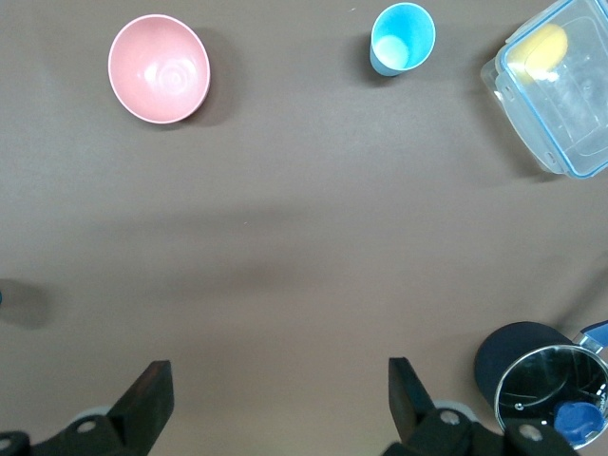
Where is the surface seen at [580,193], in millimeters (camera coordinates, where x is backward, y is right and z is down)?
(-544, 411, -54)

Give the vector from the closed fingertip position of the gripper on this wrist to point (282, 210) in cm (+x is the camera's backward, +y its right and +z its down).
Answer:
(-39.6, -2.5, -8.9)

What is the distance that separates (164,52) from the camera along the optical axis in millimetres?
508

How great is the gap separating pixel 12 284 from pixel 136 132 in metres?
0.327

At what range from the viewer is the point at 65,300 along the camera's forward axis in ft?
1.952

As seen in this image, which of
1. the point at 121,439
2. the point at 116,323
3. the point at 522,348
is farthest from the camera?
the point at 116,323

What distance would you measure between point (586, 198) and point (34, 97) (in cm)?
83.4

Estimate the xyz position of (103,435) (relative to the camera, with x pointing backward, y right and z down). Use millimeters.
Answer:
(-98, -55, 56)

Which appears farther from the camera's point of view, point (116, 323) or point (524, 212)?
point (116, 323)

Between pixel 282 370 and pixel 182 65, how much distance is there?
1.627 ft

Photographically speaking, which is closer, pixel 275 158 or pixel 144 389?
pixel 144 389

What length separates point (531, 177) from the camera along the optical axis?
1.780 feet

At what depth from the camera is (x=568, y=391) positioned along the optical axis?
541 millimetres

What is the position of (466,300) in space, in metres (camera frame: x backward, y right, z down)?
(-0.580, 0.255, 0.113)

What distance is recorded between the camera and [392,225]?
56.1 cm

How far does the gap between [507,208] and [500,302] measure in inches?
5.92

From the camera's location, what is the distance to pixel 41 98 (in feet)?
1.762

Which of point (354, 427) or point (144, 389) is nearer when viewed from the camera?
point (144, 389)

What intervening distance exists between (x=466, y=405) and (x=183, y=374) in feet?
1.575

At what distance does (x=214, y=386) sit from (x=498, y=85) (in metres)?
0.627

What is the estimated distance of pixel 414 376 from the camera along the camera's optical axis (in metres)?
0.131

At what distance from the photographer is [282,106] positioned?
53.2 centimetres

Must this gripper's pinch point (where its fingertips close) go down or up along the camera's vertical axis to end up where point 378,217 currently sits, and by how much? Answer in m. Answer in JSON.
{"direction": "up", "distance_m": 0.079}

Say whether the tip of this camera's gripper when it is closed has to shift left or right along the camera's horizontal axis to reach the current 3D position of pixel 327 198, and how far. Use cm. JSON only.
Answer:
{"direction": "right", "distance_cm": 4.2}

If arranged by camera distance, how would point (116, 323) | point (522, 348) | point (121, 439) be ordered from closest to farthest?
1. point (121, 439)
2. point (522, 348)
3. point (116, 323)

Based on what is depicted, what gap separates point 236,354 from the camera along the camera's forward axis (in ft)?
1.989

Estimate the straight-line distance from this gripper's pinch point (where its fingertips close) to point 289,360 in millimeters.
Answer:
470
